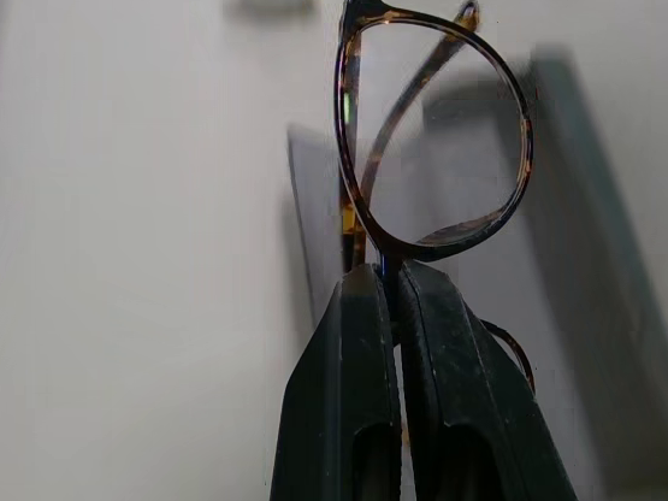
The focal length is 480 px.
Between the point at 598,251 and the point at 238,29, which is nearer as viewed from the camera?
the point at 598,251

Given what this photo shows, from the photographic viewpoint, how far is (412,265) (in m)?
0.090

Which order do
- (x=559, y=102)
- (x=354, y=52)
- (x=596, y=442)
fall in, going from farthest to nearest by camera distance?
(x=559, y=102)
(x=596, y=442)
(x=354, y=52)

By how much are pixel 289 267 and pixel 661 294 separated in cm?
14.9

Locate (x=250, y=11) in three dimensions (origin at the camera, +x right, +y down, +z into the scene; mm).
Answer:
(-50, -144, 278)

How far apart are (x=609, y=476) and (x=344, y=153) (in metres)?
0.140

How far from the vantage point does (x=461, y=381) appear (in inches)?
2.49

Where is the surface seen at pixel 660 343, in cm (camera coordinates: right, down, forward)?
(11.0, 3.2, 15.5)

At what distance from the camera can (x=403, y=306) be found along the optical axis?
0.082 m

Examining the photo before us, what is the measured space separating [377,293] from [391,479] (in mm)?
30

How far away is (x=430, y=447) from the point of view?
6.2cm

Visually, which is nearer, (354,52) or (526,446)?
(526,446)

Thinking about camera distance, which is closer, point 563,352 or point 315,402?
point 315,402

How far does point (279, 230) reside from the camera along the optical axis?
231 millimetres

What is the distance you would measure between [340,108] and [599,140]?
0.124m

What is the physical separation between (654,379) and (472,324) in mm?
122

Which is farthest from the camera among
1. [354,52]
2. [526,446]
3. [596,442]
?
[596,442]

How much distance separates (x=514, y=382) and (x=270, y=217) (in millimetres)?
183

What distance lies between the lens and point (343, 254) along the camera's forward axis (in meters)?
0.111

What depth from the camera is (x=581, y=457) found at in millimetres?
158

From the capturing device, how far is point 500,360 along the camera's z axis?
67mm

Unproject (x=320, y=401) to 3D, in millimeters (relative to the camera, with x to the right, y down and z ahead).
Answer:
(-2, 20, 63)

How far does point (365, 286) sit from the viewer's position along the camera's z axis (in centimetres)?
8.3
